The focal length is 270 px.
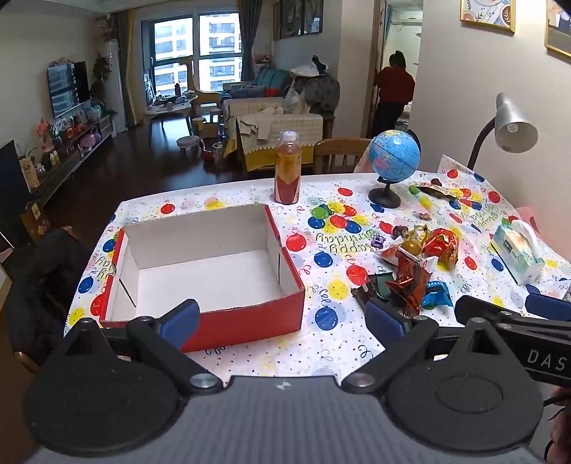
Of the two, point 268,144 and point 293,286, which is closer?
point 293,286

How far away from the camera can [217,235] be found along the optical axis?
1.636 ft

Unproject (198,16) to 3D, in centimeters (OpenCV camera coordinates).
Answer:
(-148.4, -389.5, 332.6)

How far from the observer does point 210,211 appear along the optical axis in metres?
0.467

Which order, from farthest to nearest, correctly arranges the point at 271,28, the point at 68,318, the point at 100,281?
the point at 271,28
the point at 100,281
the point at 68,318

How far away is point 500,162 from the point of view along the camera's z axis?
2.456 feet

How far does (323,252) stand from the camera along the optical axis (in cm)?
54.6

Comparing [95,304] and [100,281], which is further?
[100,281]

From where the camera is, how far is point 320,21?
1.931 m

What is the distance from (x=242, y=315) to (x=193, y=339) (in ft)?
0.288

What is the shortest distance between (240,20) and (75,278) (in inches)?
192.22

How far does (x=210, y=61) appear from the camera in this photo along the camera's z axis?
3.947 metres

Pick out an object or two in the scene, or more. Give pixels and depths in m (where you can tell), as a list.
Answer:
- tissue pack (518,250)
- chair (339,154): 1.087 m
- blue globe (393,157): 0.595 m
- desk lamp (514,125)
- empty red cardboard box (228,321): 0.326 m

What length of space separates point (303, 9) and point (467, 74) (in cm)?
240.2

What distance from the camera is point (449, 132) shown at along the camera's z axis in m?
1.001

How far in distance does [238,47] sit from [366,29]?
10.370ft

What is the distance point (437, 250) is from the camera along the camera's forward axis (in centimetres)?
51.1

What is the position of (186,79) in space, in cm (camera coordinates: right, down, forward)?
(-173.1, -284.8, 397.1)
